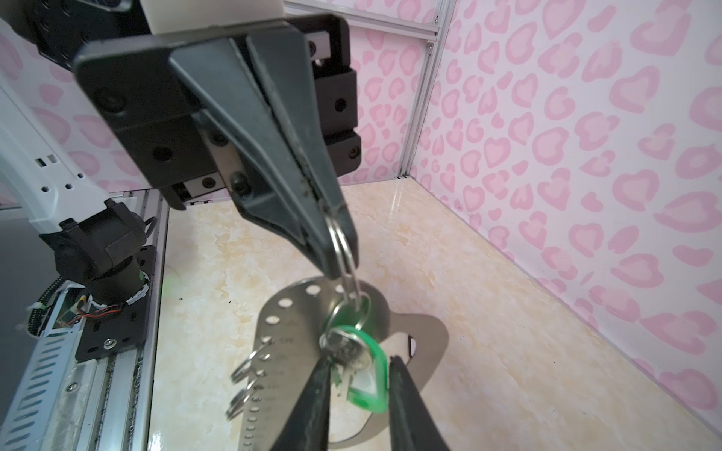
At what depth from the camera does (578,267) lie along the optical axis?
1.717 feet

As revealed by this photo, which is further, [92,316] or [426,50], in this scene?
[426,50]

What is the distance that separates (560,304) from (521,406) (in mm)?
263

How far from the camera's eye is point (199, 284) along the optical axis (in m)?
0.44

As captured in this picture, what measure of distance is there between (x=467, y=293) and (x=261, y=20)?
20.76 inches

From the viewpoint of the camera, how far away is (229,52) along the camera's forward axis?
83 millimetres

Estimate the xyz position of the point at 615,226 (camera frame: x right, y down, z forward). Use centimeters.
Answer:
(47.3, 0.0, 46.5)

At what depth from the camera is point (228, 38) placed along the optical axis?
0.283 ft

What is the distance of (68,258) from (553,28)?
0.86 m

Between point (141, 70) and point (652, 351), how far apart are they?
0.74 m

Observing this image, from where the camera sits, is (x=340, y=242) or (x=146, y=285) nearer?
(x=340, y=242)

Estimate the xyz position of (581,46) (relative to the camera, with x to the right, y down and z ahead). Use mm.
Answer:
(415, -316, 471)

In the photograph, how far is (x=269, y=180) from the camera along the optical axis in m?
0.07

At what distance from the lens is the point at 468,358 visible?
409 mm

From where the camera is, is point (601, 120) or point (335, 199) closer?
point (335, 199)

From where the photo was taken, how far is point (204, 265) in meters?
0.48

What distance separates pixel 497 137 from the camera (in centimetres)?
63.4
